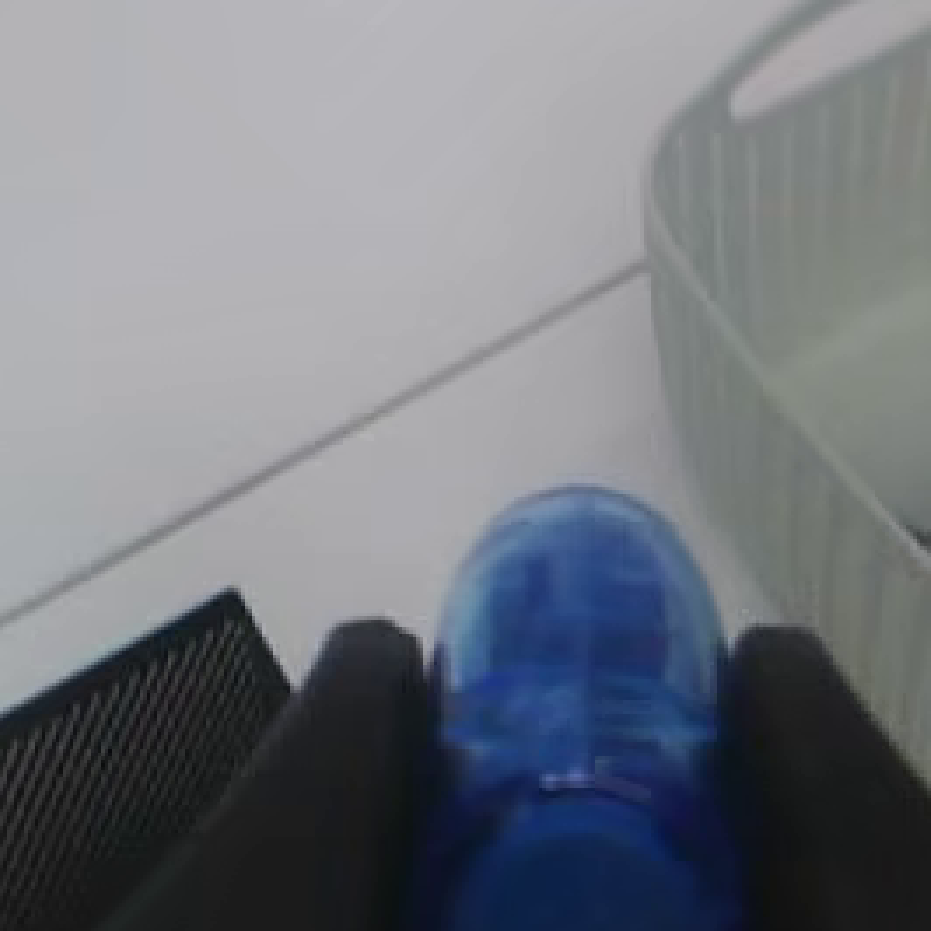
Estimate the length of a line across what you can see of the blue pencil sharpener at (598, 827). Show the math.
Physical size ≈ 1.6 cm
Opposite edges: (435, 827), (726, 827)
Size in the image = 726 − 435 = 291 px
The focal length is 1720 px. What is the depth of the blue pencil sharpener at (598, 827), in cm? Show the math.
Distance from the camera = focal length × physical size / size in the image = 1720 × 1.6 / 291 = 9.5 cm
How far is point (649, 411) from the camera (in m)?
0.424
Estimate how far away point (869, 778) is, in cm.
9.6
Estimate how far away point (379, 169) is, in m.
0.476
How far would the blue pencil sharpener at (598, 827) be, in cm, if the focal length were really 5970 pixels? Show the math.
Distance from the camera = focal length × physical size / size in the image = 5970 × 1.6 / 291 = 32.8 cm
